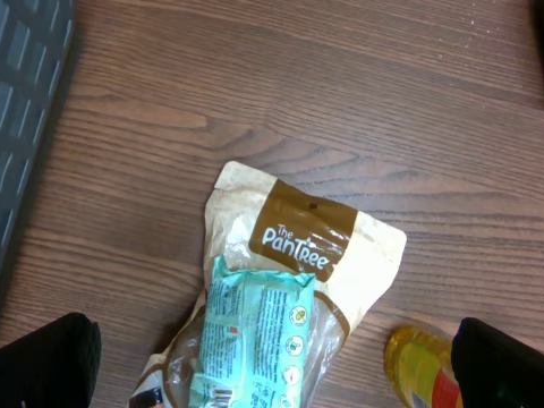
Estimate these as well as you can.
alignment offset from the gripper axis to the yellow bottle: 0.104 meters right / 0.140 meters down
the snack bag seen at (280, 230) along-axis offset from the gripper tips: 0.164 meters
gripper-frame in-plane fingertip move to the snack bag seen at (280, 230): 0.008 meters right / 0.064 meters down
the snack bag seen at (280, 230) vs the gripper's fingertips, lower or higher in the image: higher
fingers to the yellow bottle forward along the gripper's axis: 0.108 meters
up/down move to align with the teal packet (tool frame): 0.118 meters down
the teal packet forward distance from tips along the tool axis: 0.106 meters
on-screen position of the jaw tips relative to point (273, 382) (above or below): above
